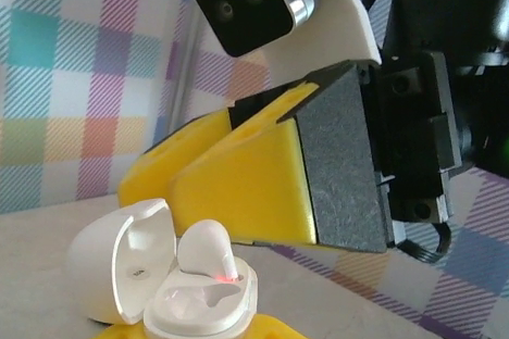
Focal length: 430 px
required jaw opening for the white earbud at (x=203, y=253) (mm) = 12
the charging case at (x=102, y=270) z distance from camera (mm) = 78
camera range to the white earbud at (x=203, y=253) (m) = 0.096
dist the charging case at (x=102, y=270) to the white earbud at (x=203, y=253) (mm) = 26
